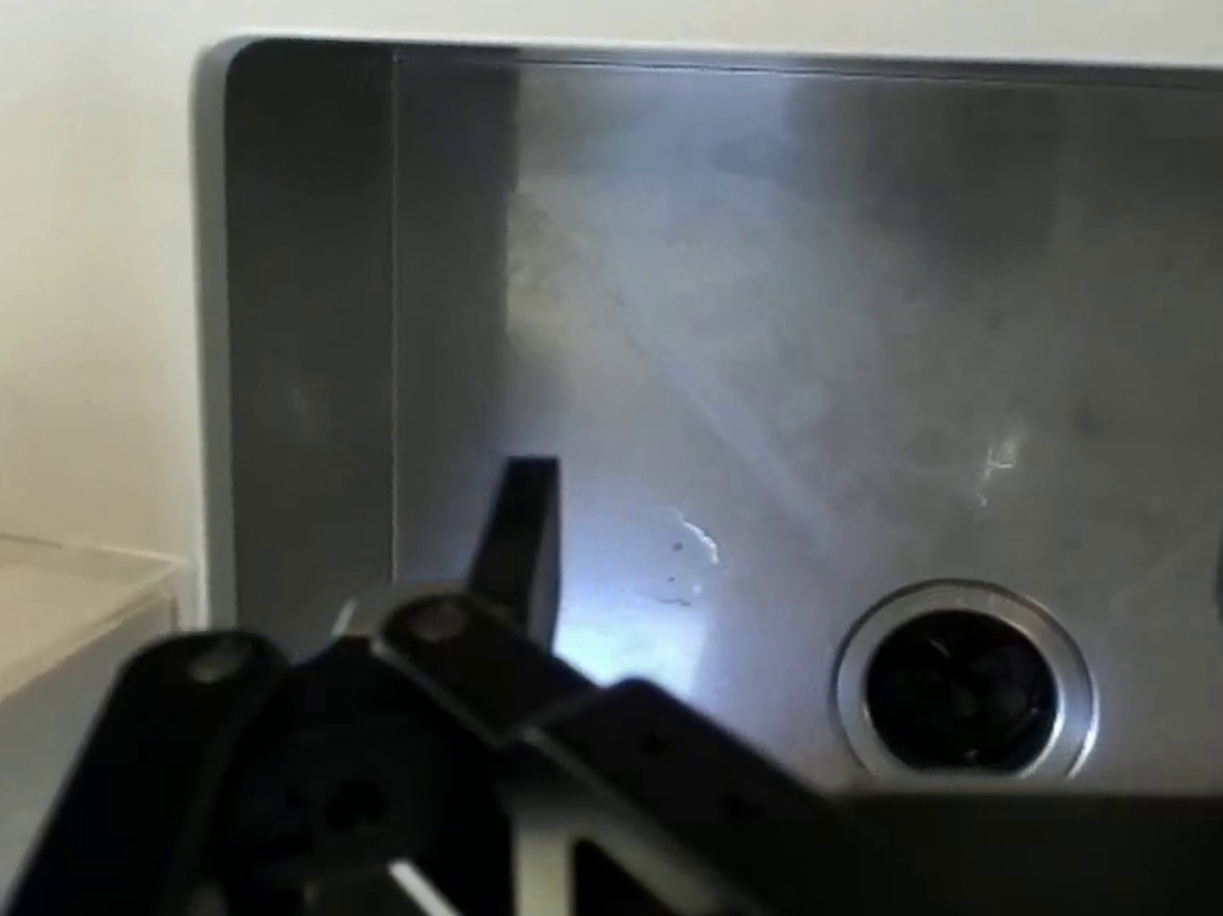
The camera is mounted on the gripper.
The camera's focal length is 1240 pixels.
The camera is 38.8 centimetres above the countertop.
